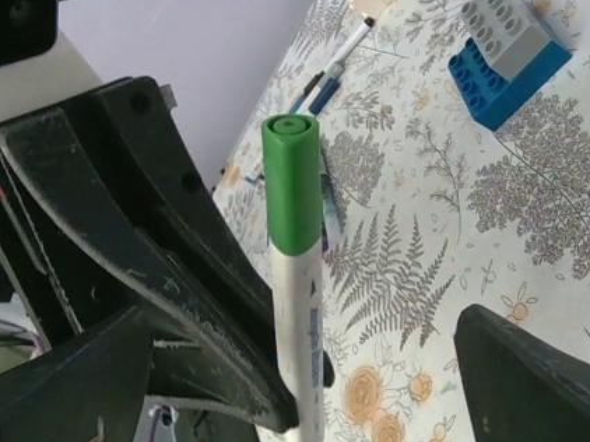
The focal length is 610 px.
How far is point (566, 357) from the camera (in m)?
0.10
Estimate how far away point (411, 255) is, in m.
0.42
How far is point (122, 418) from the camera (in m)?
0.12
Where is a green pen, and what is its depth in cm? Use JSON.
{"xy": [290, 129], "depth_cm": 12.4}
